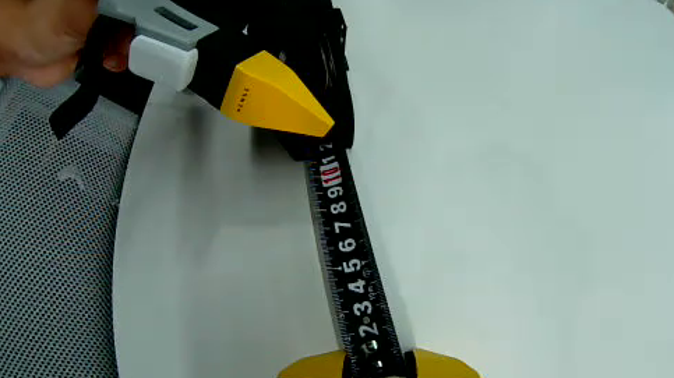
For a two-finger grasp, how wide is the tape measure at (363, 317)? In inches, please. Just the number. 0.8
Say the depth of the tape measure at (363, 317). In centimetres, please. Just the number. 11.2
